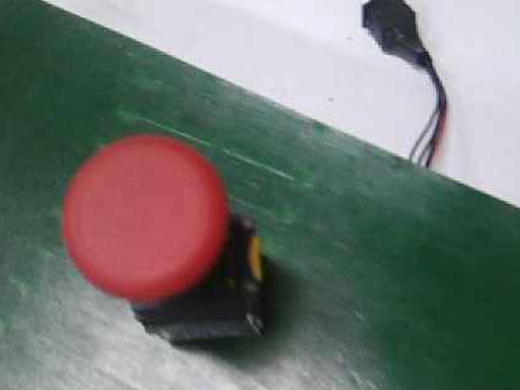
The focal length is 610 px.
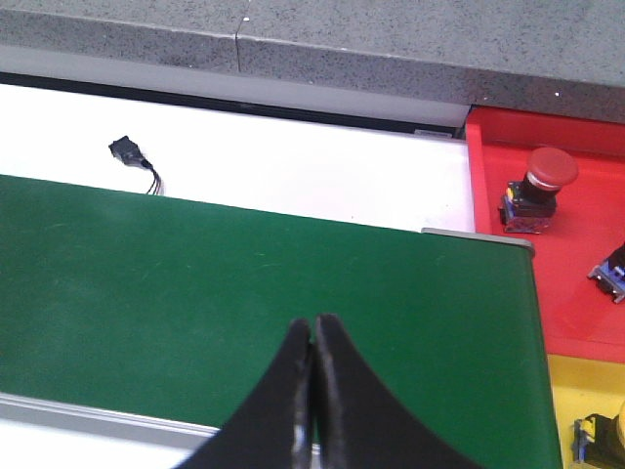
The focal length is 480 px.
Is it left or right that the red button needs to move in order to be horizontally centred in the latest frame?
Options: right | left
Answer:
left
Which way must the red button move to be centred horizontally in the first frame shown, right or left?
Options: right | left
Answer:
right
